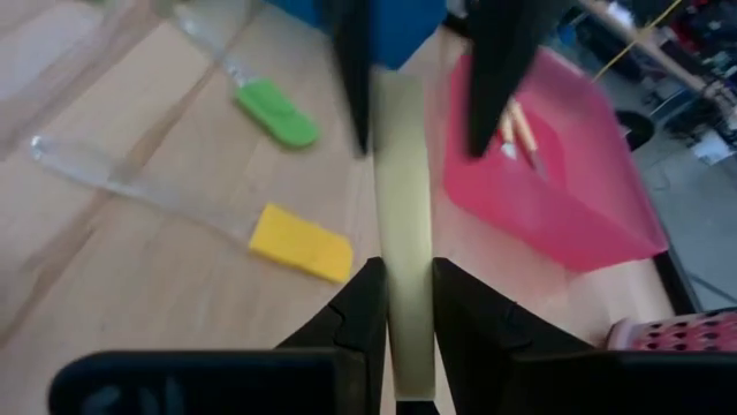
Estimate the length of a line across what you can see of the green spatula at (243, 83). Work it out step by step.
Real size: about 13.1 cm
Edge pixels: (176, 22), (309, 143)
Size in the image = sqrt((309 - 176)^2 + (143 - 22)^2) = 180 px
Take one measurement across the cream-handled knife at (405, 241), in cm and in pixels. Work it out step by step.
Real size: about 1.4 cm
Edge pixels: (380, 244), (430, 240)
Size in the image = sqrt((430 - 380)^2 + (244 - 240)^2) = 50 px
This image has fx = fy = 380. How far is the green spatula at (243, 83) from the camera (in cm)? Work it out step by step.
Distance from the camera = focal length * real size / size in the image = 380 * 13.1 / 180 = 27.7 cm
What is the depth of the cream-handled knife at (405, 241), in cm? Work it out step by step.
Distance from the camera = focal length * real size / size in the image = 380 * 1.4 / 50 = 10.6 cm
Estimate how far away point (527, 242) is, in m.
0.320
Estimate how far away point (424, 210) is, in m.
0.108
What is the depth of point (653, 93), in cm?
334.5
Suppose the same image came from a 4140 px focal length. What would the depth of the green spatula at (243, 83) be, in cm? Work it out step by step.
Distance from the camera = focal length * real size / size in the image = 4140 * 13.1 / 180 = 301.3 cm
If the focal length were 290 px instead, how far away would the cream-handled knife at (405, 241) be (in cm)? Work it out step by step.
Distance from the camera = focal length * real size / size in the image = 290 * 1.4 / 50 = 8.1 cm
